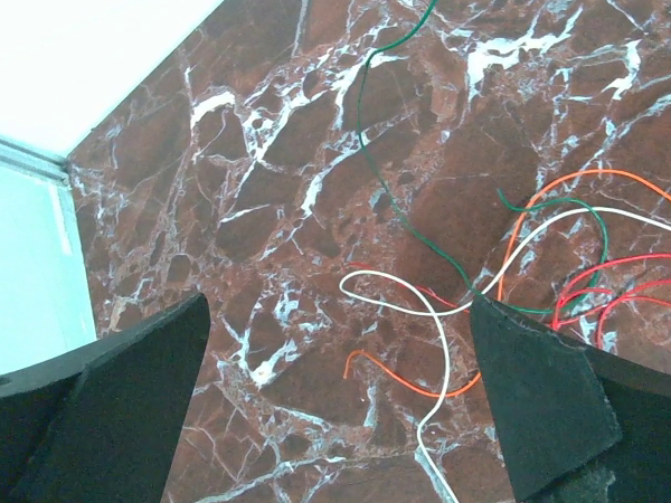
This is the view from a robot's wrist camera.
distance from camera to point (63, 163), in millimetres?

614 millimetres

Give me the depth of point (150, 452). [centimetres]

10.5 centimetres

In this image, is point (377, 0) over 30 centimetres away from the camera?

Yes

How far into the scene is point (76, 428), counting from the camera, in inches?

3.0 inches

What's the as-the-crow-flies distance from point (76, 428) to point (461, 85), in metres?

0.332 metres

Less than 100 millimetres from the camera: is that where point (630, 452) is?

Yes

